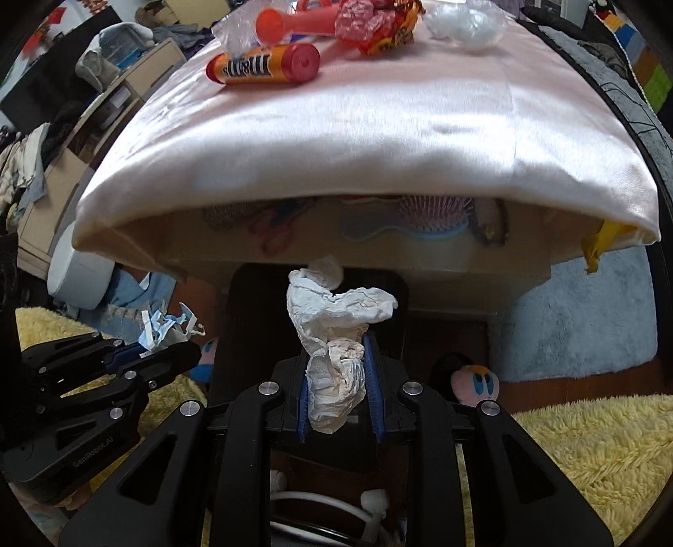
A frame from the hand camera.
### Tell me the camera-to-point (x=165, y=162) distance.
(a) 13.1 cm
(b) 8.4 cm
a

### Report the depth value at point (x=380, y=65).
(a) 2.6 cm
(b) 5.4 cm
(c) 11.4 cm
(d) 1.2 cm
c

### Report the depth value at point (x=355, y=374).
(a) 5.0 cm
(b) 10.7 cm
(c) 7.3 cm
b

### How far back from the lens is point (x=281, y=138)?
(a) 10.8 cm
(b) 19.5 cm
a

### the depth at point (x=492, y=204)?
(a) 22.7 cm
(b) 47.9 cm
a

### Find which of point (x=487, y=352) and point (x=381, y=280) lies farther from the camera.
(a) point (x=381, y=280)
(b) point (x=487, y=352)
b

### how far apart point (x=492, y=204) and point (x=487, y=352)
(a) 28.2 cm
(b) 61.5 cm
a

